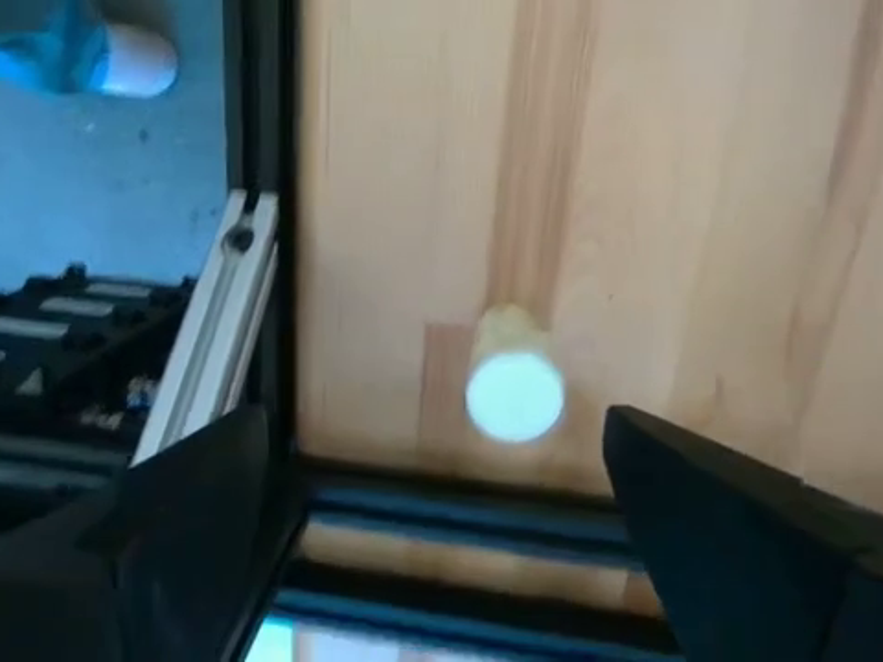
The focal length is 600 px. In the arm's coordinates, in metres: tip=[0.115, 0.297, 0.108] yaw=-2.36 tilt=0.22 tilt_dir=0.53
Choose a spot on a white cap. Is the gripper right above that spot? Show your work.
White cap: pixel (516, 379)
Spot straight below the gripper: (486, 283)
Gap right in the image ≈ 0.013 m
Gap up in the image ≈ -0.011 m
Image right, in the arm's axes = (cos(yaw), sin(yaw)) = (cos(-2.36), sin(-2.36)) = (-0.710, -0.704)
Image up, in the arm's axes = (-sin(yaw), cos(yaw)) = (0.704, -0.710)
Move = gap right × image right + gap up × image up = 0.013 × (-0.710, -0.704) + (-0.011) × (0.704, -0.710) = (-0.017, -0.001) m
Target = tip + move = (0.115, 0.297) + (-0.017, -0.001) = (0.098, 0.296) m
Length of the move = √((-0.017)² + (-0.001)²) = 0.017 m
Lined up (within 0.02 m)? 0.017 < 0.02, so yes
